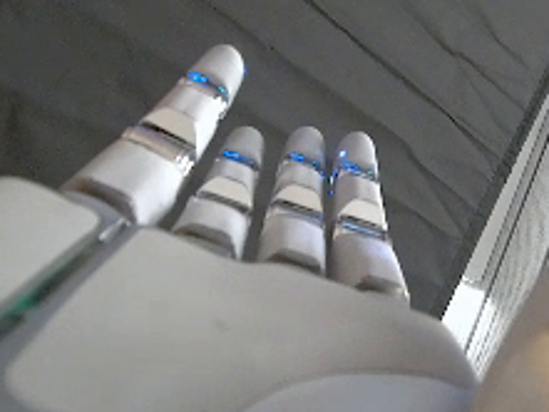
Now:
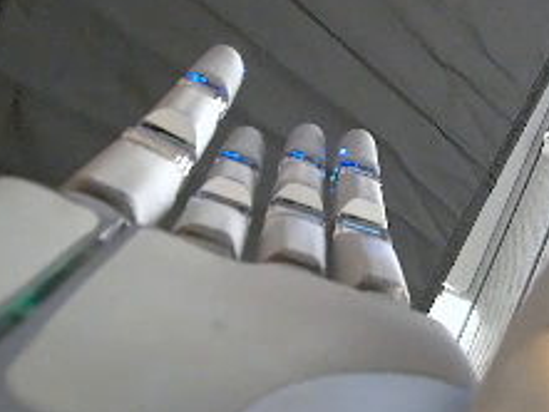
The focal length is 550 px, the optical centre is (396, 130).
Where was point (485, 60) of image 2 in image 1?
[495, 46]
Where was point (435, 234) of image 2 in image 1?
[451, 227]
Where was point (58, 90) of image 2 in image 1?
[57, 97]
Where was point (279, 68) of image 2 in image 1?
[285, 64]
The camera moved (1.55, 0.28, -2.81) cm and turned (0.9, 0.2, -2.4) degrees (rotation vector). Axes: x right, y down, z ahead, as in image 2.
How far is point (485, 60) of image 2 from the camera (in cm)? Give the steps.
In image 1: (495, 46)
Lens distortion: small, but non-square pixels can throw off triangulation
Depth by eye: about 102.1 cm
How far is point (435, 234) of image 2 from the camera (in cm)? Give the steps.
In image 1: (451, 227)
Lens distortion: small, but non-square pixels can throw off triangulation
Depth by eye: about 99.2 cm
